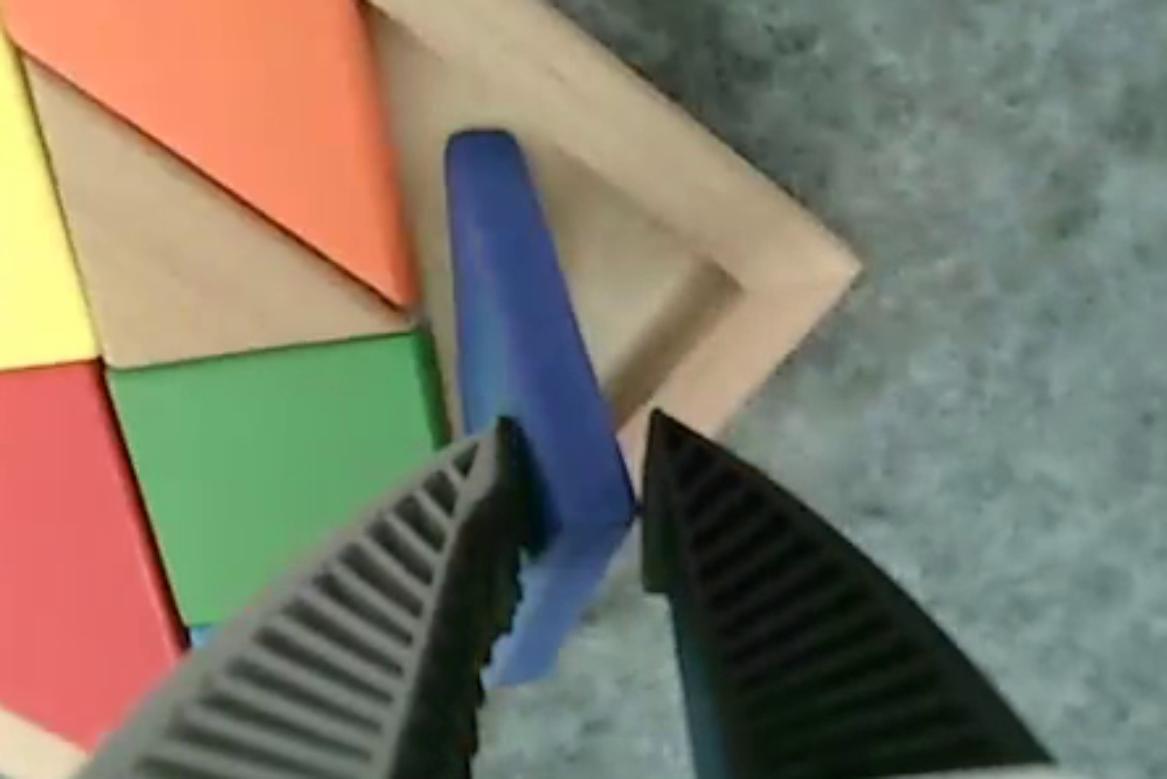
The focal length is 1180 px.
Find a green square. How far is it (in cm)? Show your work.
Location: (260, 449)
Opposite edges: (145, 501), (440, 417)
Size in pixels = √((440 - 145)² + (501 - 417)²) = 307 px
Real size ≈ 3.6 cm
Distance = focal length × real size / size in pixels = 1180 × 3.6 / 307 = 13.8 cm
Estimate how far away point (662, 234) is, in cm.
13.8
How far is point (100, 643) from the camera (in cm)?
14.7
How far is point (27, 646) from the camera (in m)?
0.147
